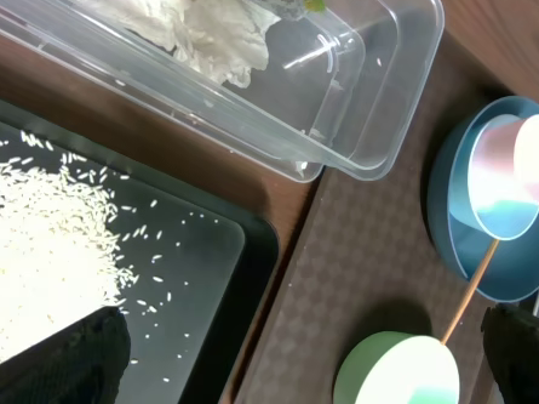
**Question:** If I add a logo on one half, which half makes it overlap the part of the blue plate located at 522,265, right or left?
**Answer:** Right

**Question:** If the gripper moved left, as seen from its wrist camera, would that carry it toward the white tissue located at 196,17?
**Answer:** Yes

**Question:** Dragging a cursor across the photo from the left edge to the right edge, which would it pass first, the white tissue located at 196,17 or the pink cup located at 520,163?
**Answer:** The white tissue

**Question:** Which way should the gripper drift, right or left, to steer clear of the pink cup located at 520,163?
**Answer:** Left

